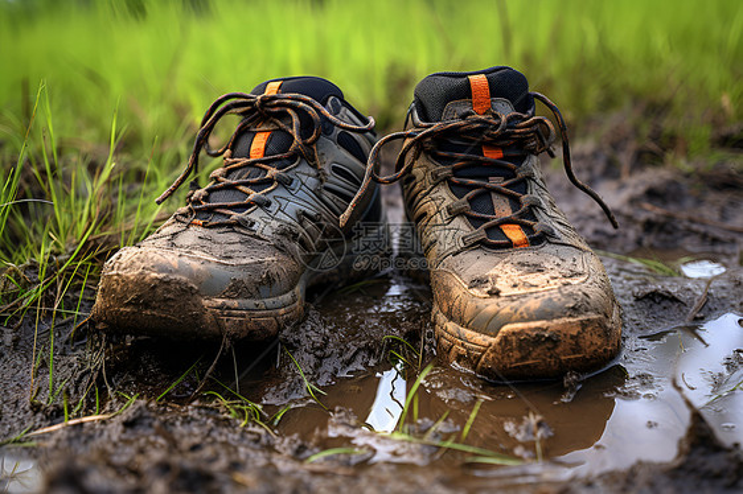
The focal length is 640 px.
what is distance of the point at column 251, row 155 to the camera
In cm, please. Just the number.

42.0

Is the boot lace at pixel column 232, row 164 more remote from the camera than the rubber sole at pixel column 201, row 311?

yep

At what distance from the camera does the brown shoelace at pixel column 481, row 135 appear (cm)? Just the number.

39.8

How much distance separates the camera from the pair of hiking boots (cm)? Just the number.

39.6

